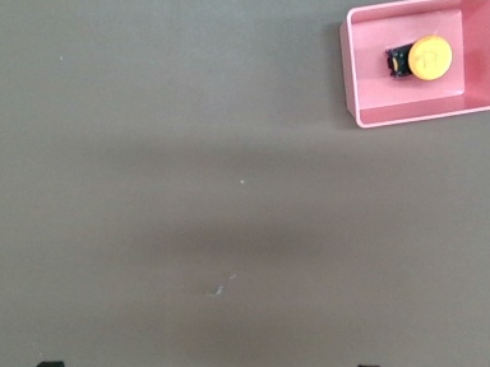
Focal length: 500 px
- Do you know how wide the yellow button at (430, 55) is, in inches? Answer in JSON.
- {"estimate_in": 1.5}
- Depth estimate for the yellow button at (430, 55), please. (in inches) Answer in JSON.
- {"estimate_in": 17.5}
